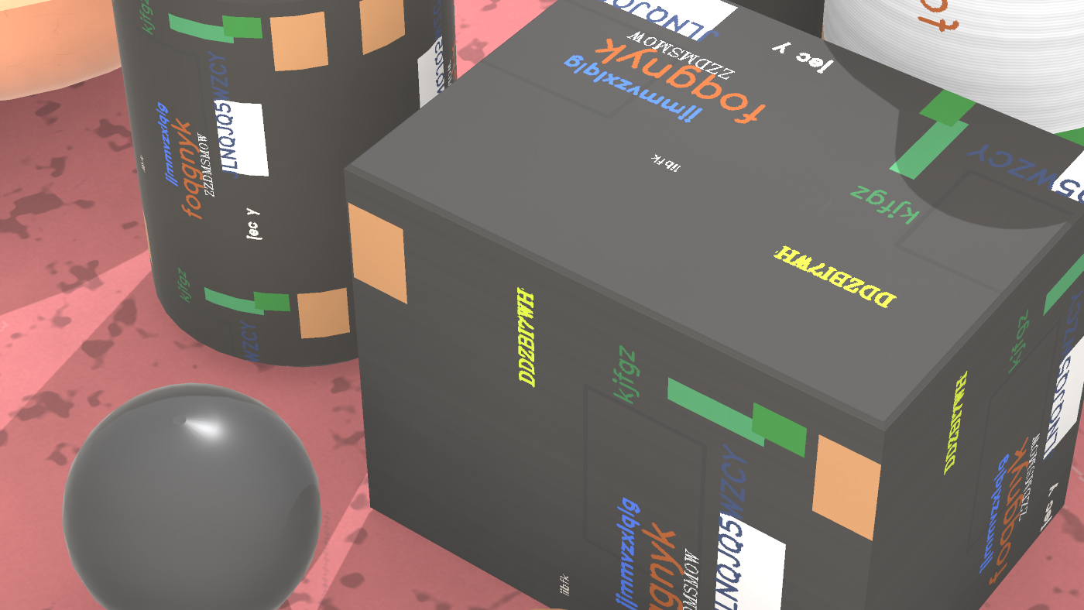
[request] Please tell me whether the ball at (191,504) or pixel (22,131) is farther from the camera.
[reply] Pixel (22,131) is the farther one.
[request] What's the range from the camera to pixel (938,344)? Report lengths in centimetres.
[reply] It's about 36.7 cm away.
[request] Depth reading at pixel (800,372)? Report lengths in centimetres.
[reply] 36.3 cm.
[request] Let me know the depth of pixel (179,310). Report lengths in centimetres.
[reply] Approximately 47.6 cm.
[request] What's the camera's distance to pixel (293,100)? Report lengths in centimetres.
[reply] Looks like 43.0 cm.
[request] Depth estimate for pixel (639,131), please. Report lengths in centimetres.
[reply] Roughly 40.5 cm from the viewpoint.
